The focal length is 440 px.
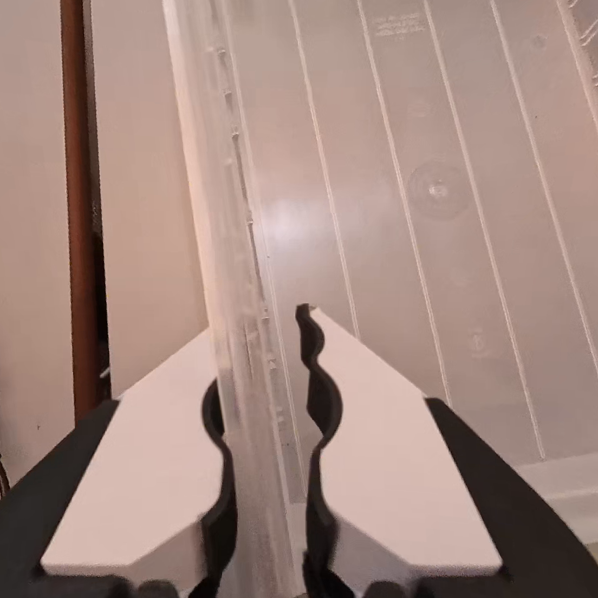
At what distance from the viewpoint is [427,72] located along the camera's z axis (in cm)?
24.1

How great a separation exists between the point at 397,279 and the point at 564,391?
89 millimetres

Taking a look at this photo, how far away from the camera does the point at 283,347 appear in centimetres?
19.3

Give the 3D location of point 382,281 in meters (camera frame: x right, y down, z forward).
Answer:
(0.038, -0.006, 0.206)

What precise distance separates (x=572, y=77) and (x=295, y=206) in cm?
15.7

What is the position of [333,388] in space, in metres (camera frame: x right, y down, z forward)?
(0.008, 0.021, 0.097)

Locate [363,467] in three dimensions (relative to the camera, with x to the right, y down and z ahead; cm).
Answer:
(1.1, 3.1, 7.5)

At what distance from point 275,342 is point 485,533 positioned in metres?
0.136

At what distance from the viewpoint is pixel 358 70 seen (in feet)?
0.784

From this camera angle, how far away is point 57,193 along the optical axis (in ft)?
0.674

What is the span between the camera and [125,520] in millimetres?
63

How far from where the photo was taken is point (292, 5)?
0.248m

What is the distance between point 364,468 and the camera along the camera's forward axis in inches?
2.95

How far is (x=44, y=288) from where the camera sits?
19.1 cm

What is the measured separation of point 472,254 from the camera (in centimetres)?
21.3

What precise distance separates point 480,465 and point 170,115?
0.699 feet
